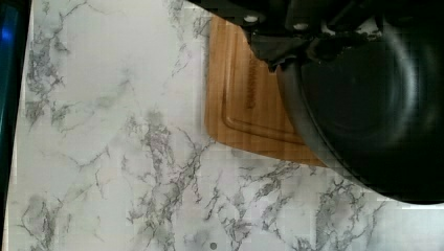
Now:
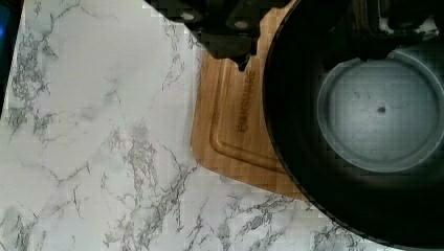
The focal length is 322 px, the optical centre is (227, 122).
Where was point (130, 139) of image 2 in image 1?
[146, 123]
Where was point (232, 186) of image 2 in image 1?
[244, 159]
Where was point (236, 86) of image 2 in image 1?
[241, 69]
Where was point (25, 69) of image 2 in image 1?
[39, 65]
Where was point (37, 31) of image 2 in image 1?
[47, 29]
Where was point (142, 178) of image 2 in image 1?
[160, 158]
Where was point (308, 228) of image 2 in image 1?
[314, 190]
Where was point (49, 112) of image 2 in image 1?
[66, 103]
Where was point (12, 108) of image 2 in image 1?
[28, 102]
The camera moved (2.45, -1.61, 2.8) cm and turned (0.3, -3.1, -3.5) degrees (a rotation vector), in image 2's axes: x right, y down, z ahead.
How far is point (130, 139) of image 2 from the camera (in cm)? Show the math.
Same point in image 1: (146, 123)
Lens distortion: small
With the camera's turn undone = (146, 123) rotated by (-0.3, 3.1, 3.5) degrees = (164, 120)
Parallax in x = 164 - 130 = 34 px
Pixels from centre = 164 - 227 = -63 px
Depth = (focal length · move right - pixels from centre · move ahead) / parallax = (322 · 2.45 - (-63) · 2.8) / 34 = (788.9 - (-176.4)) / 34 = 965.3 / 34 = 28.4 cm
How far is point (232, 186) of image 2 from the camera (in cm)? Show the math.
Same point in image 1: (244, 159)
Lens distortion: small
With the camera's turn undone = (244, 159) rotated by (-0.3, 3.1, 3.5) degrees = (259, 162)
Parallax in x = 259 - 232 = 27 px
Pixels from centre = 259 - 227 = 32 px
Depth = (focal length · move right - pixels from centre · move ahead) / parallax = (322 · 2.45 - 32 · 2.8) / 27 = (788.9 - 89.6) / 27 = 699.3 / 27 = 25.9 cm
